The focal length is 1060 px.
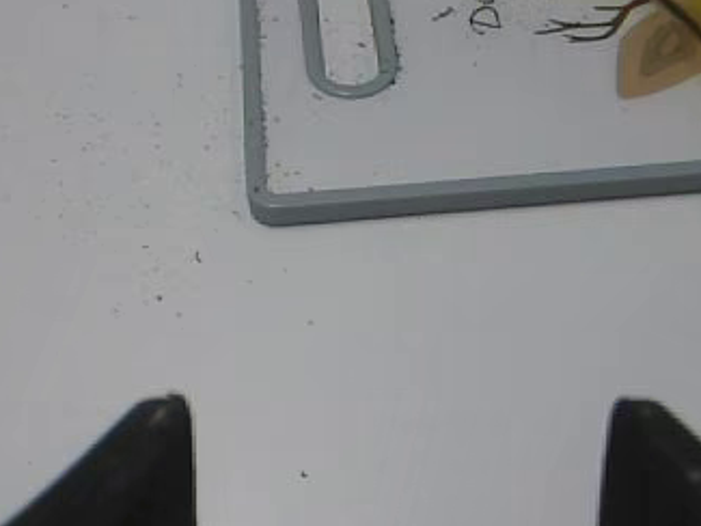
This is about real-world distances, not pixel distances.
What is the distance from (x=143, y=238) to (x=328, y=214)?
0.074 meters

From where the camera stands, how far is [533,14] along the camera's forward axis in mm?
481

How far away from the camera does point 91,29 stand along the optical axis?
1.629 feet

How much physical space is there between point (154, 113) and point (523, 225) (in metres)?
0.169

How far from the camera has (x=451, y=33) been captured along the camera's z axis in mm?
477

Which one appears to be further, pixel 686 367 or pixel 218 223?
pixel 218 223

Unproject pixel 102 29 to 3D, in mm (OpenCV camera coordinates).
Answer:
(-117, -110, 496)

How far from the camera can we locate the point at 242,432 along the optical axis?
1.224 feet

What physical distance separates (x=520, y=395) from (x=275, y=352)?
90mm

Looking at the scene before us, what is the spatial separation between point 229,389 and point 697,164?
205 millimetres

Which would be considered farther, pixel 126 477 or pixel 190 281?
pixel 190 281

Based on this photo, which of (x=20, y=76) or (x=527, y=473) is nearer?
(x=527, y=473)

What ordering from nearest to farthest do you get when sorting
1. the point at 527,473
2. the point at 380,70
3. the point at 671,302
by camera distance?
the point at 527,473, the point at 671,302, the point at 380,70

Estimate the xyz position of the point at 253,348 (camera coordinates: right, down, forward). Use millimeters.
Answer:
(-36, 31, 392)

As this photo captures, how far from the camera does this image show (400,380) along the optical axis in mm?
381

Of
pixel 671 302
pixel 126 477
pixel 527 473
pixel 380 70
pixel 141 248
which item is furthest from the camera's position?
pixel 380 70

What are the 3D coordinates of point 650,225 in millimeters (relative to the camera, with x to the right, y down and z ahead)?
(118, -15, 413)

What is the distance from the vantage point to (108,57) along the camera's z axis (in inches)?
19.11

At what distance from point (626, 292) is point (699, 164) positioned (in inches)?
2.68

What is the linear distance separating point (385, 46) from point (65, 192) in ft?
0.504

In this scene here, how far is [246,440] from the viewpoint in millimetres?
371

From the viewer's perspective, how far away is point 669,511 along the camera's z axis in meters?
0.096

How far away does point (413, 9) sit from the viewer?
488 millimetres
